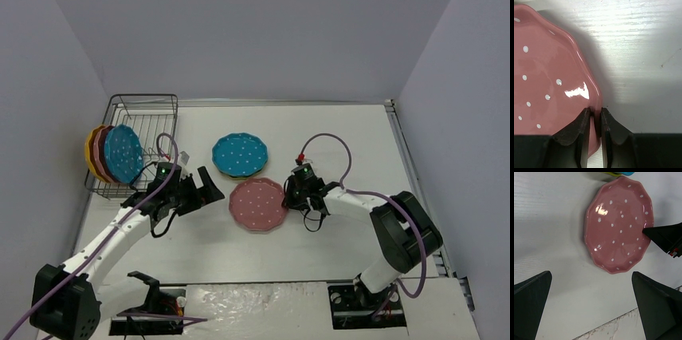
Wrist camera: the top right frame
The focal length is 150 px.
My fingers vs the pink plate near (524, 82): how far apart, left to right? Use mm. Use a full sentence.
For the fingers to line up with the pink plate near (524, 82), the hand should shift 80 millimeters to the left.
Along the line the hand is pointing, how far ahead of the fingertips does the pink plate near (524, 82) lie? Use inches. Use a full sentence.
Ignoring sideways offset, the pink plate near (524, 82) is ahead of the fingertips along the gripper's axis by 1.3 inches.
